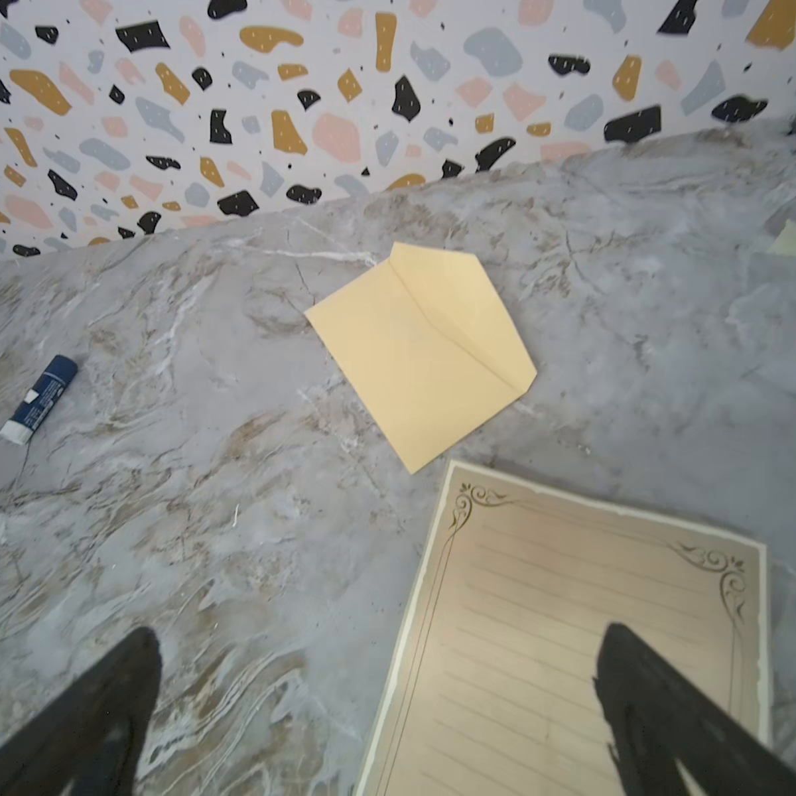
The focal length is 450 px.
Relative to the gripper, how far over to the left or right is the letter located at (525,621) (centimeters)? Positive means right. +9.0
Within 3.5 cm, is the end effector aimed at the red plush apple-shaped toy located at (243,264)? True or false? Not visible
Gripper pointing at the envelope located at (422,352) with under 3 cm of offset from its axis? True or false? False
